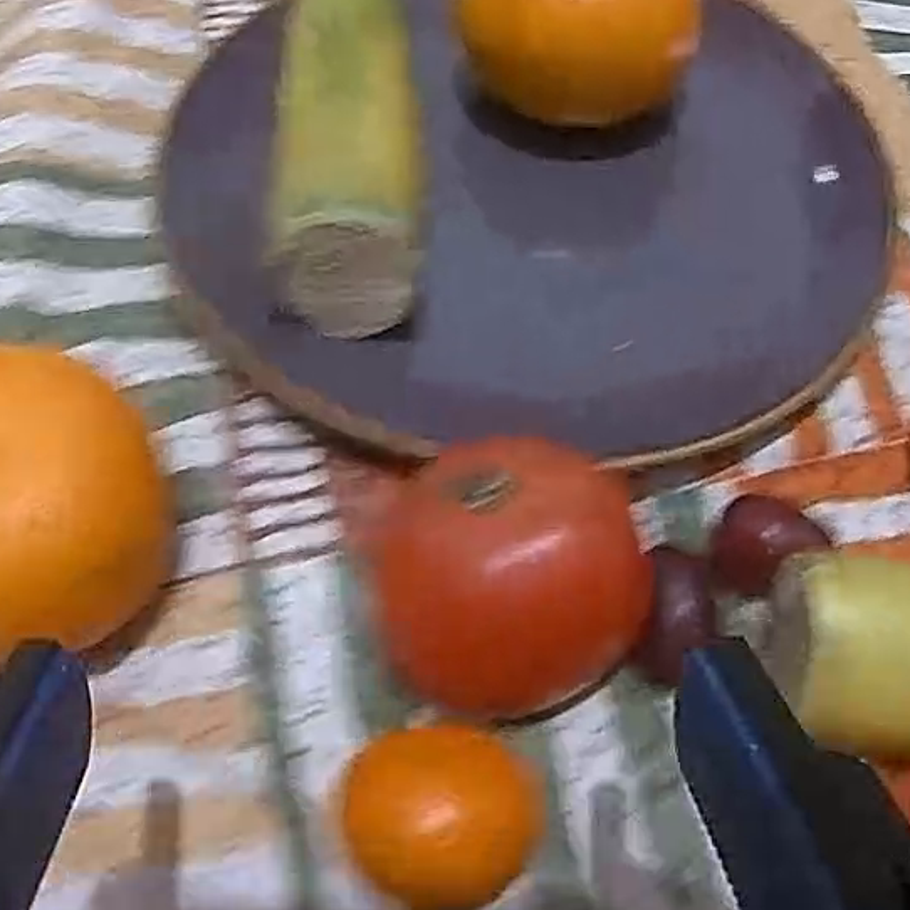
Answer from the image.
Input: Set the gripper width for the large tomato: how wide is it in inches? Roughly is fine. Just the number.
Output: 2
Input: camera to the orange at pixel (15, 491) distance pls
Report lengths in inches. Roughly is fine. Just the number.
Output: 7
Input: Of the small dark red fruit at pixel (763, 528) and the large tomato, which lies nearer to the camera?
Output: large tomato
Input: What's the range from the camera to the dark round plate in inches? Roughly is fine. Just the number.
Output: 10
